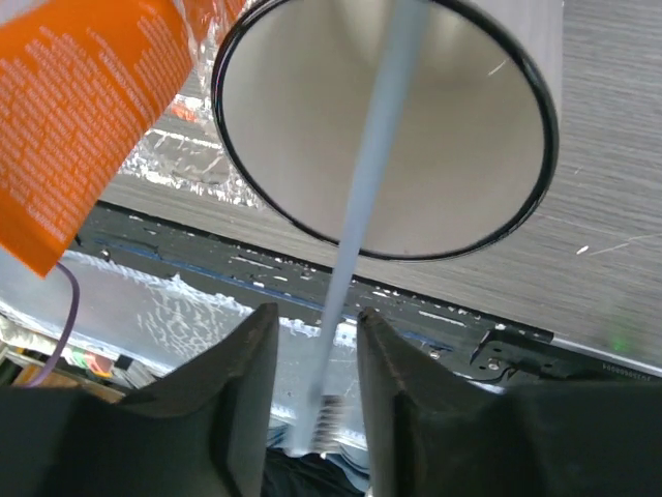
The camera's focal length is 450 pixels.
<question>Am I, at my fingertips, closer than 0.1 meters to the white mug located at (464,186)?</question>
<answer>yep</answer>
